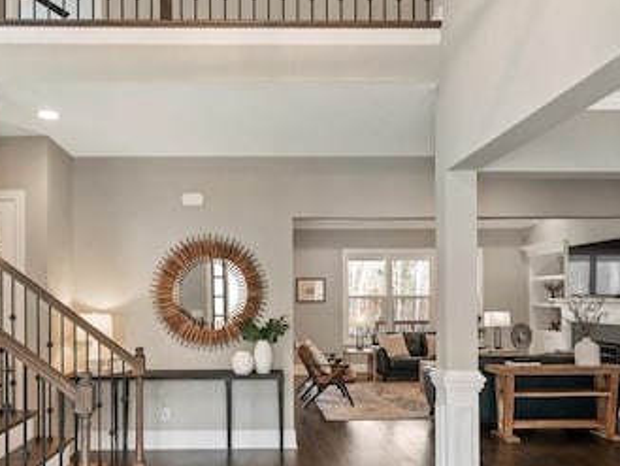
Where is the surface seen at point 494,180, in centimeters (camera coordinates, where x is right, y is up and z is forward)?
(183, 51, 678)

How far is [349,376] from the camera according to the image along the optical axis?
33.6 ft

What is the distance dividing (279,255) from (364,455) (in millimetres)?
2031

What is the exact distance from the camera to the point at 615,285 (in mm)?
9362

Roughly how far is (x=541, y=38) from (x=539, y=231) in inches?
374

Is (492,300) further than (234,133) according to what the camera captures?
Yes

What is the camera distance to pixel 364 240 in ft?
41.1

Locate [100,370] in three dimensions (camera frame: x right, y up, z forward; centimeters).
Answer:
(-187, -123, 561)

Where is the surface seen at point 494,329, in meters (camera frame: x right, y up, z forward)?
(3.36, -1.78, 12.14)

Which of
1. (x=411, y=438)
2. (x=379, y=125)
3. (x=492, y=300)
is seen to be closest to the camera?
(x=379, y=125)

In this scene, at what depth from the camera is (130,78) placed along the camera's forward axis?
4.32 m

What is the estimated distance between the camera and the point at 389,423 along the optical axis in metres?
7.44

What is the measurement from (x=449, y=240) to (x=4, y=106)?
3.30 meters

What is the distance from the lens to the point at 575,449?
6.26m

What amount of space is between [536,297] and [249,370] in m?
7.64

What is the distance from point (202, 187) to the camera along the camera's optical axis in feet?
20.7

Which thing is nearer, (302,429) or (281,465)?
(281,465)

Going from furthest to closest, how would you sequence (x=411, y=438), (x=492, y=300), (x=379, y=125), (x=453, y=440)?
(x=492, y=300) > (x=411, y=438) > (x=379, y=125) > (x=453, y=440)

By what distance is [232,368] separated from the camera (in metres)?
6.04

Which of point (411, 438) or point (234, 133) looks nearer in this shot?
point (234, 133)

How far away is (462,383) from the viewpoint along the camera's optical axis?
413 cm

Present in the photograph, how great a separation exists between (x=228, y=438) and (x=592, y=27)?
4.69 m

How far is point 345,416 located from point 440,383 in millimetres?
3831
